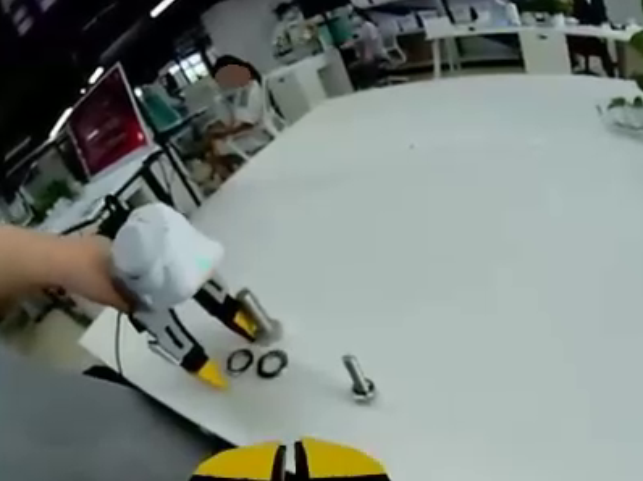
the point at (509, 44) observed depth: 312.1 centimeters
greater camera distance (the point at (412, 393), the point at (235, 362)): The point at (235, 362)
depth at the point at (23, 291): 21.9 centimeters
the point at (554, 302) z-depth: 27.4 centimeters
measured depth of the point at (13, 162): 338.7 centimeters
the point at (325, 39) distance to camera: 371.0 centimeters
